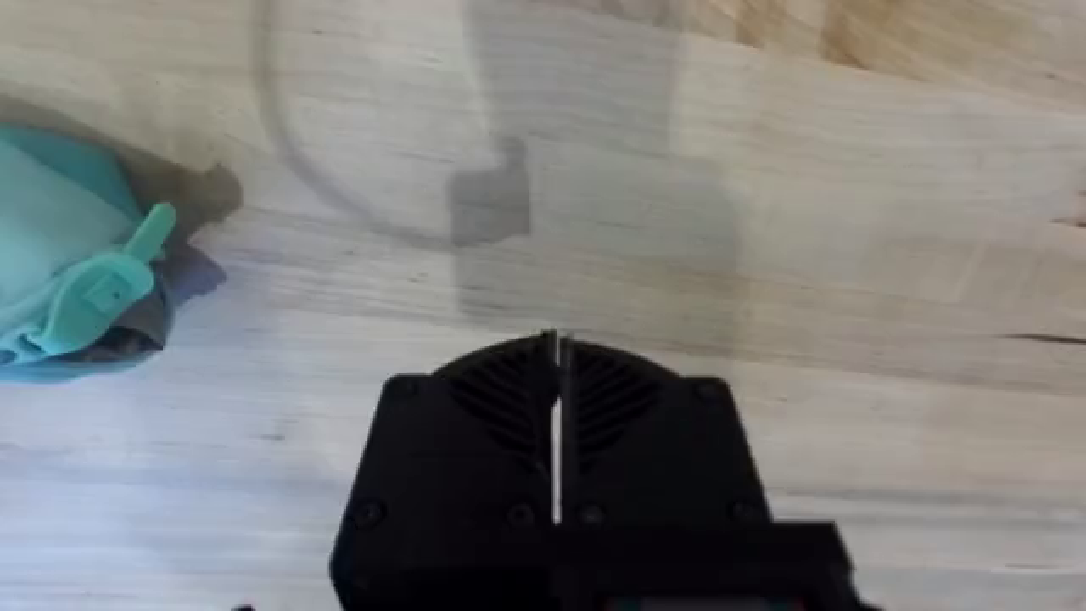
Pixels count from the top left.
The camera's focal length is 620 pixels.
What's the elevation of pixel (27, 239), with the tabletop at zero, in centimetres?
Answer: around 6.0 centimeters
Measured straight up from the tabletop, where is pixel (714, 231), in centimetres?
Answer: around 0.0 centimeters
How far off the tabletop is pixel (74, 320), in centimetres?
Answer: around 7.6 centimeters
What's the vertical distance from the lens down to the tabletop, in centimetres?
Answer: around 23.2 centimeters
